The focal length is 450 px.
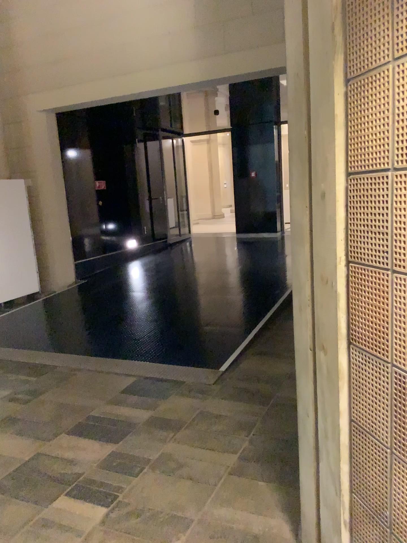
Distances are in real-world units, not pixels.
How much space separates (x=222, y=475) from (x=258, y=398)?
96 cm

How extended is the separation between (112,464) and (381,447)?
184 cm

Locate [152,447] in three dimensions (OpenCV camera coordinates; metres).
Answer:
(-0.32, 1.10, 2.80)

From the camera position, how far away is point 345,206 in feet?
4.31

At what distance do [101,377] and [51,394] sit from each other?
454mm

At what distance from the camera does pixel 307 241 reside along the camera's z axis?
60.7 inches

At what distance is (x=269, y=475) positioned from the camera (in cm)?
246

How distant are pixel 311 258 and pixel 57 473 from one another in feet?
6.63

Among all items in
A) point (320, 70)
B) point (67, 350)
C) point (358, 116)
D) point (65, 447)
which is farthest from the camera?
point (67, 350)

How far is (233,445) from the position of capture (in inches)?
109

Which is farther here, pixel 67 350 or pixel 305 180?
pixel 67 350

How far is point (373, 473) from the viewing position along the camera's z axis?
133 cm

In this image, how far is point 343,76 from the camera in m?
1.26

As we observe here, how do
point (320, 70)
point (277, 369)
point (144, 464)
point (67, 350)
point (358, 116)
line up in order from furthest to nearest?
1. point (67, 350)
2. point (277, 369)
3. point (144, 464)
4. point (320, 70)
5. point (358, 116)

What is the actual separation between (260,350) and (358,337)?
3.13m

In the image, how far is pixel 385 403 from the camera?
1229 millimetres

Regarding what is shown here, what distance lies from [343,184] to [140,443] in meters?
2.20

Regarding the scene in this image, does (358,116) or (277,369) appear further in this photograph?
(277,369)

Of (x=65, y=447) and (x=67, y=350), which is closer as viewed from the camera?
(x=65, y=447)

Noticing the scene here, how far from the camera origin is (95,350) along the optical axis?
4961 millimetres

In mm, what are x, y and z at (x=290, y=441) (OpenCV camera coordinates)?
(528, 1050, 2773)

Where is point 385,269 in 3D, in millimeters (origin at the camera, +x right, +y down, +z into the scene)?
(471, -1, 1174)

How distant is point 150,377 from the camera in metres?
3.90
